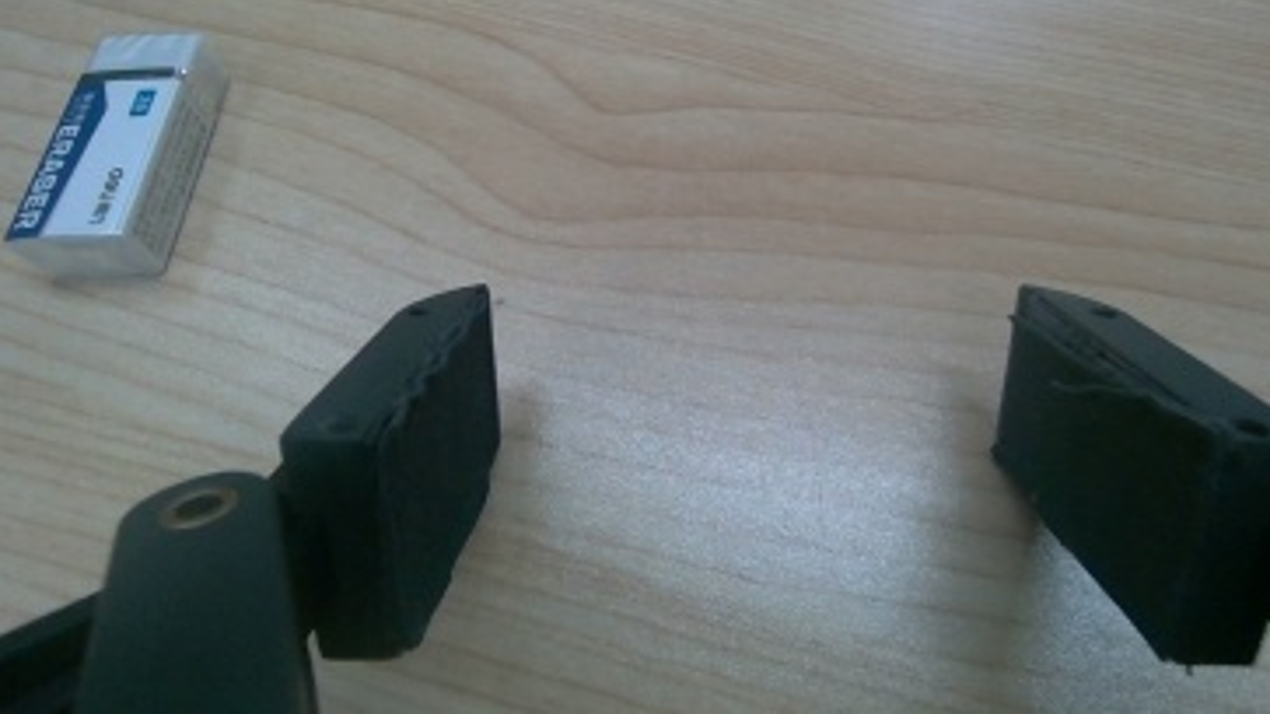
the eraser near 113,159 real-world length: 46 mm
measured depth of the eraser near 113,159: 116 mm
